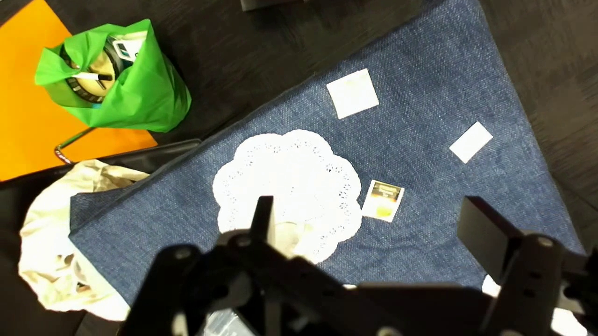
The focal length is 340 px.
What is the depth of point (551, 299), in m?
0.083
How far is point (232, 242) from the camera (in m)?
0.114
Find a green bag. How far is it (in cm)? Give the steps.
Location: (146, 103)
Opposite edges: (64, 107), (169, 62)
Span in the image = √((169 - 64)² + (107 - 62)²) = 114 px
Real span ≈ 32.7 cm
Depth = focal length · real span / span in the image = 340 · 32.7 / 114 = 97.5 cm
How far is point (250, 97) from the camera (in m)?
1.241
